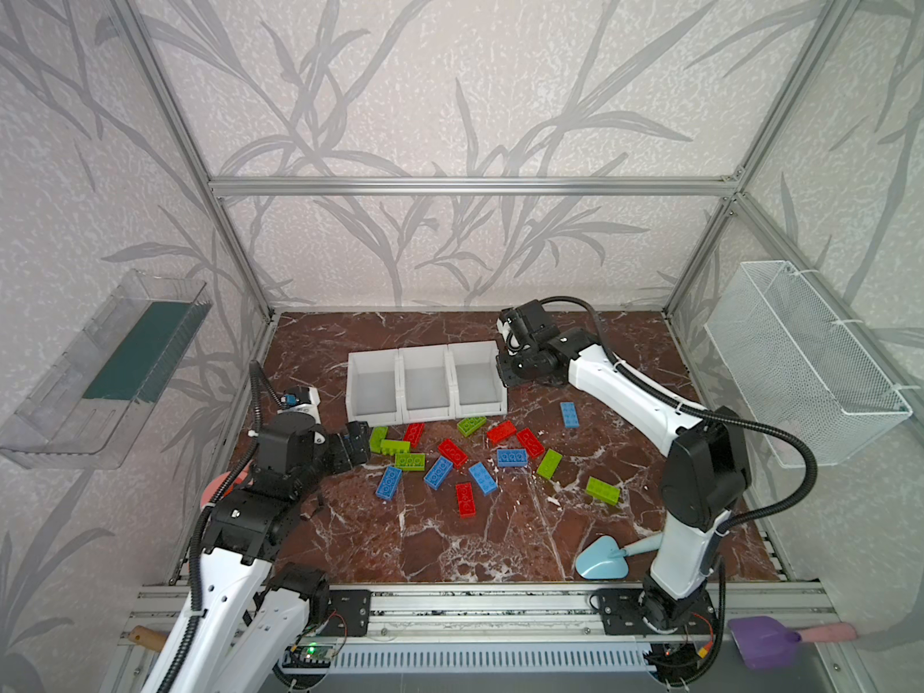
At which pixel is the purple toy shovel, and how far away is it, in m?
(762, 643), 0.714 m
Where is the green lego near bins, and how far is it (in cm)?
(470, 425), 97.3 cm
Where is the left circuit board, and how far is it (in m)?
(291, 654), 0.711 m
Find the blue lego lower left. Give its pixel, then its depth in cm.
(388, 485), 88.3 cm
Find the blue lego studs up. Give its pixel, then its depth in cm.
(484, 481), 89.3 cm
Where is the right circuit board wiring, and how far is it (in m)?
(676, 663), 0.733 m
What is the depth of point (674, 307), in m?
1.240
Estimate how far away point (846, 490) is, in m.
0.729
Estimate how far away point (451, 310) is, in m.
1.244
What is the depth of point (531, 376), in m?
0.762
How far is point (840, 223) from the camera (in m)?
0.743
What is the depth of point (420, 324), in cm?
120.2
